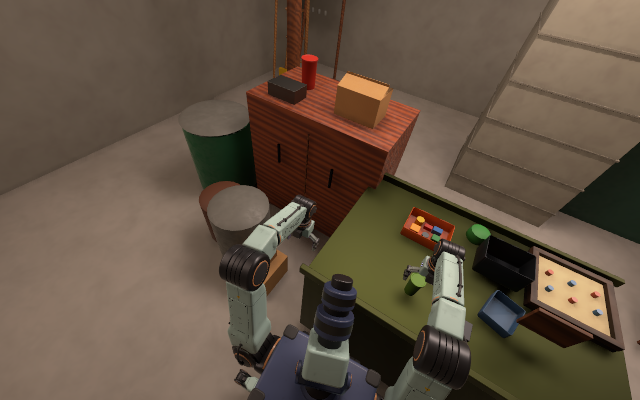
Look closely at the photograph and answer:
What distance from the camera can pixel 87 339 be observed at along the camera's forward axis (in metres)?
1.63

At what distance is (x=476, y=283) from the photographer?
1.30 meters

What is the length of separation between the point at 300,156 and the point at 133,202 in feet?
5.44

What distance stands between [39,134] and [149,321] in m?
2.04

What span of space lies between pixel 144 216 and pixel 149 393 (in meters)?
1.36

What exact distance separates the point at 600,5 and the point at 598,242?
210.9cm

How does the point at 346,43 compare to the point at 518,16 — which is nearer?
the point at 518,16

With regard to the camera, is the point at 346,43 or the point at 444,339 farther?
the point at 346,43

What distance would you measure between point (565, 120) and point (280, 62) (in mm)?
4090

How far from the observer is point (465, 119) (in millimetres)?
3973

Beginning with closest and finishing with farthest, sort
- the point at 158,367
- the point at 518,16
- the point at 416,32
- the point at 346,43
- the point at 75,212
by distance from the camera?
the point at 158,367 → the point at 75,212 → the point at 518,16 → the point at 416,32 → the point at 346,43

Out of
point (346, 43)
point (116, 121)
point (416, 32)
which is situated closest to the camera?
point (116, 121)

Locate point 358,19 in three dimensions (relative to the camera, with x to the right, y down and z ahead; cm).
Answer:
(60.4, -283.3, 412.5)

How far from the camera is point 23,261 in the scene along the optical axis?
1.93 meters

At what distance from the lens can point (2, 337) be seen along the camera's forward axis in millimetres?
1602

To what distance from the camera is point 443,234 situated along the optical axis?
4.865ft

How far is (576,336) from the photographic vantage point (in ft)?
3.25

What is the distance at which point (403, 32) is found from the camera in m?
3.90

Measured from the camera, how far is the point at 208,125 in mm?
2010

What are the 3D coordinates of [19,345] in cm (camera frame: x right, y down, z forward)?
(-180.9, 87.6, 158.2)

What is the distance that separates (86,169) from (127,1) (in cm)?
163.4

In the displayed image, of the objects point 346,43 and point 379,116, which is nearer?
point 379,116

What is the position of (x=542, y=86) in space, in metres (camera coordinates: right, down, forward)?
(1.660, -0.847, 1.960)
